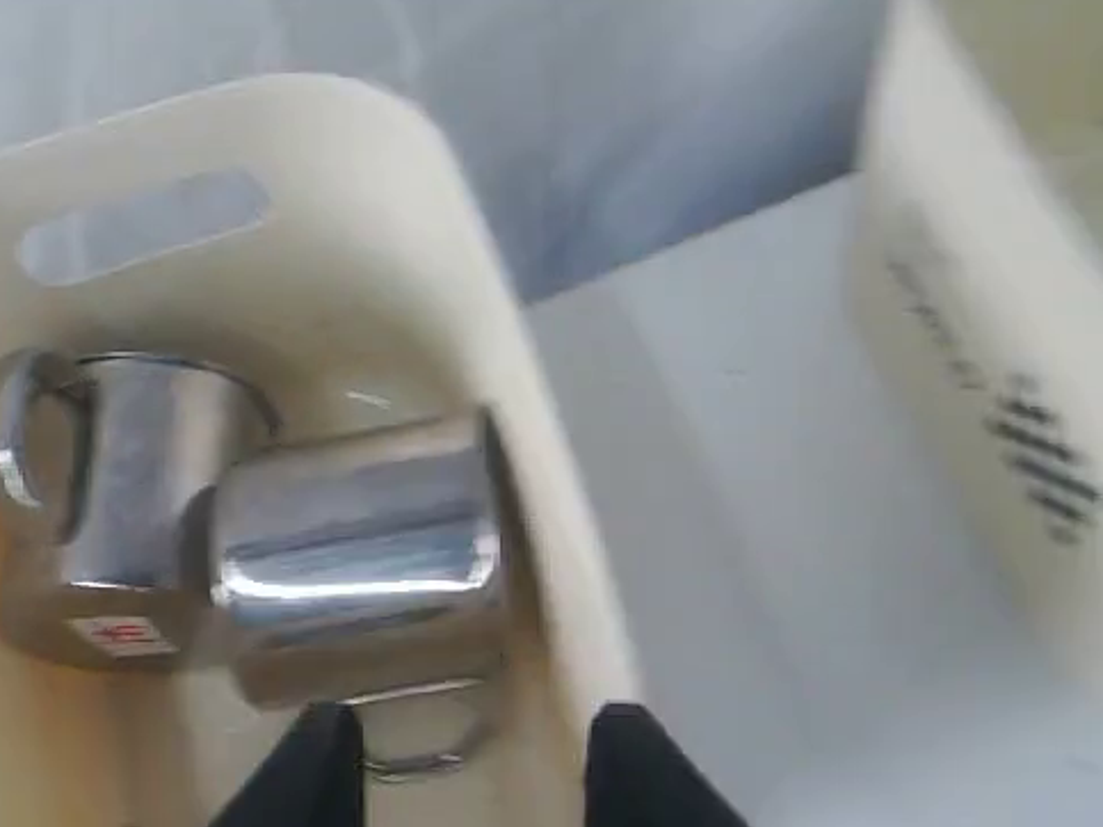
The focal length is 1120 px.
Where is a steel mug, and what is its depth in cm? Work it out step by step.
Position in the image: (106, 563)
Opposite edges: (123, 668), (131, 353)
Apparent size = √((131 − 123)² + (668 − 353)²) = 315 px
True size ≈ 10.7 cm
Depth = focal length × true size / apparent size = 1120 × 10.7 / 315 = 38.0 cm
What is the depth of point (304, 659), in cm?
33.4
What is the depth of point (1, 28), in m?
0.339
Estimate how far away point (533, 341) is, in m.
0.445
